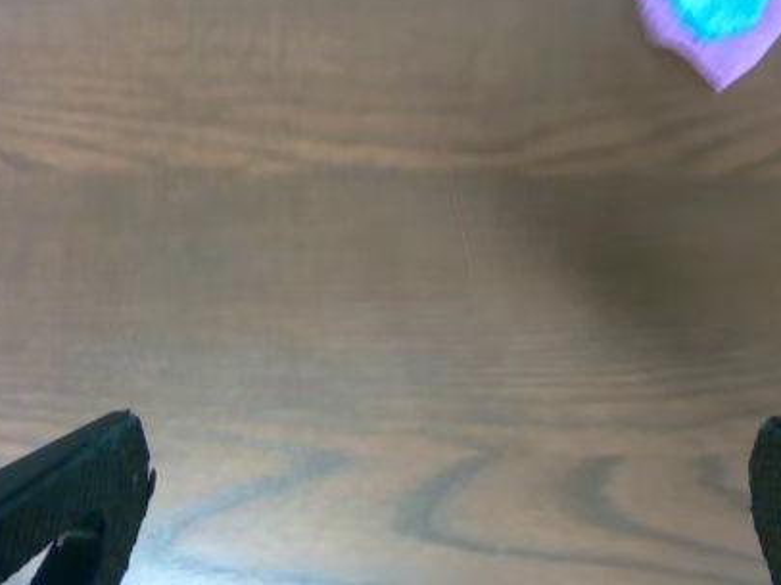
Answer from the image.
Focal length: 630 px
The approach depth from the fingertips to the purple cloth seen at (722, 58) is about 39.3 cm.
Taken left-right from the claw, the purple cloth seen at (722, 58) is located 20.1 cm to the right.
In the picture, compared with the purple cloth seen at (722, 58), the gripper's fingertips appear lower.
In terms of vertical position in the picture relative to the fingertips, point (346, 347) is further up.
